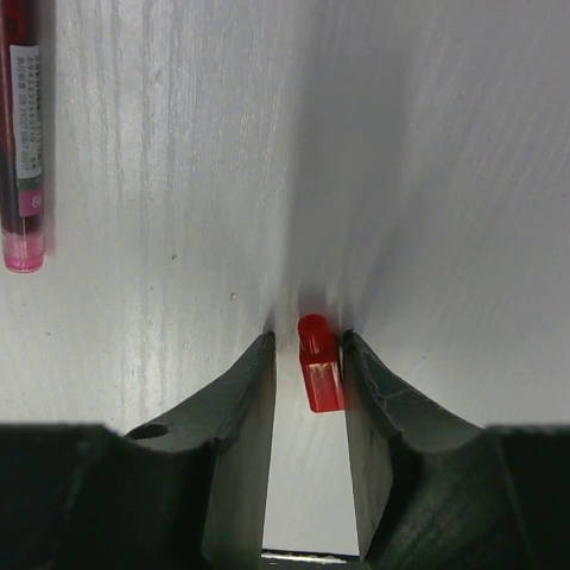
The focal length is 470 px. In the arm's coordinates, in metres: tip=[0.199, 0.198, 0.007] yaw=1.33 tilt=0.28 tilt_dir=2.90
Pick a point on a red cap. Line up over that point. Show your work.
Red cap: at (318, 347)
Where the gripper would land: (309, 338)
Gap right in the image: about 0.003 m
Gap up in the image: about 0.001 m
Image right, in the arm's axes = (cos(yaw), sin(yaw)) = (cos(1.33), sin(1.33)) = (0.238, 0.971)
Image up, in the arm's axes = (-sin(yaw), cos(yaw)) = (-0.971, 0.238)
Move = gap right * image right + gap up * image up = 0.003 * (0.238, 0.971) + 0.001 * (-0.971, 0.238) = (0.000, 0.003) m
Goal = tip + move = (0.199, 0.198) + (0.000, 0.003) = (0.199, 0.201) m
Length of the move = sqrt(0.000^2 + 0.003^2) = 0.003 m
Already lined up (within 0.02 m)? 0.003 < 0.02, so yes
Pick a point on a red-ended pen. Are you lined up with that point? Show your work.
Red-ended pen: at (10, 20)
Where the gripper would land: (309, 338)
Gap right in the image: about -0.059 m
Gap up in the image: about 0.090 m
Image right, in the arm's axes = (cos(yaw), sin(yaw)) = (cos(1.33), sin(1.33)) = (0.238, 0.971)
Image up, in the arm's axes = (-sin(yaw), cos(yaw)) = (-0.971, 0.238)
Move = gap right * image right + gap up * image up = -0.059 * (0.238, 0.971) + 0.090 * (-0.971, 0.238) = (-0.101, -0.036) m
Goal = tip + move = (0.199, 0.198) + (-0.101, -0.036) = (0.098, 0.162) m
Length of the move = sqrt((-0.101)^2 + (-0.036)^2) = 0.107 m
Lined up (within 0.02 m)? 0.107 >= 0.02, so no
